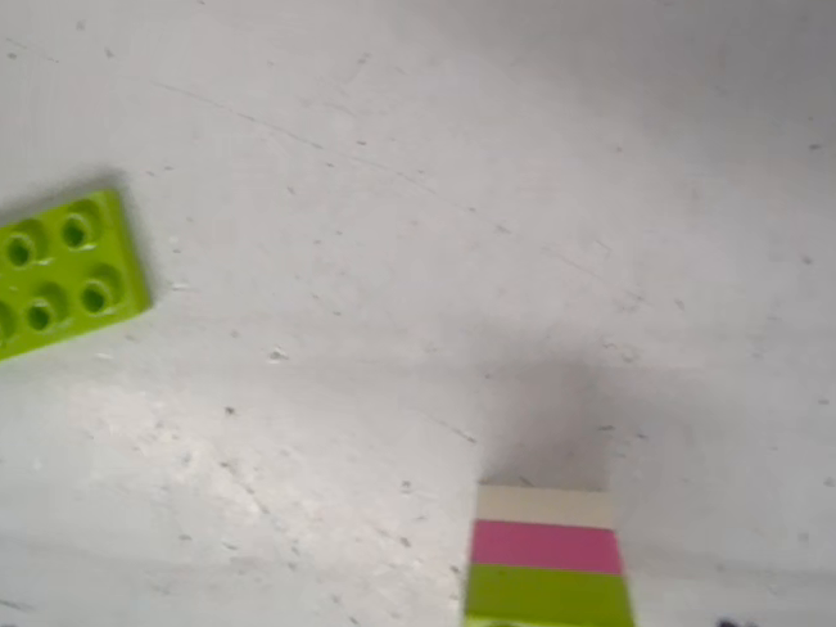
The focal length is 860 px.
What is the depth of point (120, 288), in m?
0.22
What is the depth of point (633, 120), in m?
0.20
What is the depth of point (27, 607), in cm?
23.9
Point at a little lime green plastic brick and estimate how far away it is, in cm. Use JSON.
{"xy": [41, 282], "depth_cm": 22.2}
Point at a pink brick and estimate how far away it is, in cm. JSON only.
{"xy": [520, 545], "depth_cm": 18.1}
